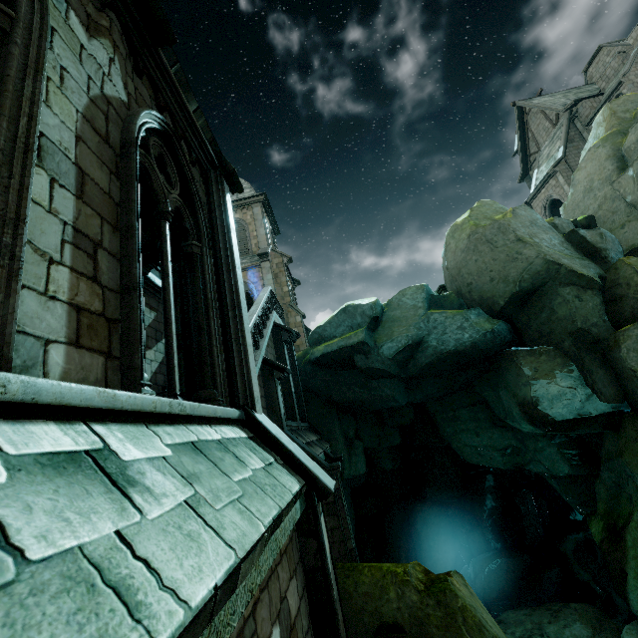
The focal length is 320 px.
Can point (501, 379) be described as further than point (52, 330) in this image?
Yes

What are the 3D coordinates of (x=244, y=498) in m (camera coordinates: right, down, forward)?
(-0.64, 1.54, 2.73)

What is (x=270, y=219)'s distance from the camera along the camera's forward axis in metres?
28.7

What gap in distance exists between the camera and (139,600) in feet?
4.08

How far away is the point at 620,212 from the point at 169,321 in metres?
19.3

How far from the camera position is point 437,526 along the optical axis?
22.3 metres

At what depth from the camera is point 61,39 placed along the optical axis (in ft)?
9.82

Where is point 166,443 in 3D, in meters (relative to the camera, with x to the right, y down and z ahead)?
(-1.25, 1.02, 2.63)

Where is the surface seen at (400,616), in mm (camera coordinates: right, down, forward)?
(1278, 4682, 5020)

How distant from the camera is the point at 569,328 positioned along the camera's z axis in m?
11.1

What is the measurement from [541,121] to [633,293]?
1094 inches

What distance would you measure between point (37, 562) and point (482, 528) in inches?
1104

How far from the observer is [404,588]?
206 inches

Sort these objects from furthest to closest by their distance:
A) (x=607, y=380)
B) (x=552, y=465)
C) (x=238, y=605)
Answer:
(x=552, y=465) > (x=607, y=380) > (x=238, y=605)

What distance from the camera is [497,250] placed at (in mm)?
12125

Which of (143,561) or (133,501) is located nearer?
(143,561)

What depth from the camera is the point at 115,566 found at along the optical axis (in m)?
1.30

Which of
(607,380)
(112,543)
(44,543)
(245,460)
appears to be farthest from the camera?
(607,380)

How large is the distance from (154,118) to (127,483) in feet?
15.8

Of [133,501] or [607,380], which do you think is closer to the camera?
[133,501]

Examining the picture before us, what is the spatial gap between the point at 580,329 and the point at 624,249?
6.59 m

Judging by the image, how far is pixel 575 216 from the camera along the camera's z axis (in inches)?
664

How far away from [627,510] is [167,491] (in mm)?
14634
